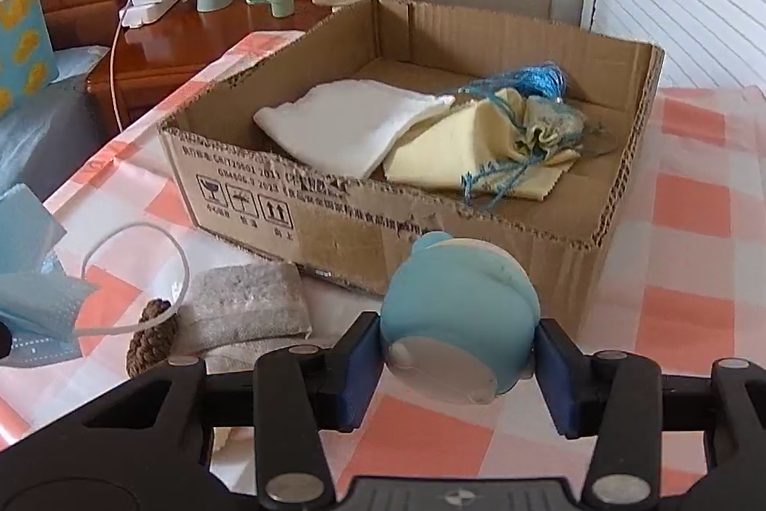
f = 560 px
Q1. Does the pink-and-white checked cloth near 710,272 need moving right or left to be centred horizontally in the frame?
A1. left

Q2. Relative to the cardboard box near 348,228, is the blue plush toy closer to or farther from the camera?
A2. closer

Q3. The spot occupied by the pink-and-white checked cloth near 710,272 is where the white cloth near 344,124 needs to end up; what move in the camera's left/right, up/down and forward/back directions gets it there? [cm]
A3. 23.3 to the right, 9.6 down, 6.9 back

Q4. Assuming the cardboard box near 348,228 stays put, should the blue plush toy be carried down or up in the picture to reach it?
A4. up

Q5. With the blue plush toy as reference, answer right or left: where is the pink-and-white checked cloth near 710,272 in the image?
A5. right

Q6. is the blue plush toy too wide for a gripper opening of 5.6 cm? Yes or no?
A6. No

Q7. Pretend the robot grabs the pink-and-white checked cloth near 710,272 and brings it to the cardboard box near 348,228. Does the gripper carry it left or right in the frame?
A7. left

